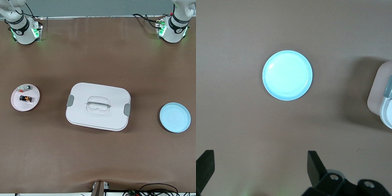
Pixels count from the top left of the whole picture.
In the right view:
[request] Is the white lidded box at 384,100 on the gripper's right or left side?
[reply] right
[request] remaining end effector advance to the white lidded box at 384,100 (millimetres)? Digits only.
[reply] 294
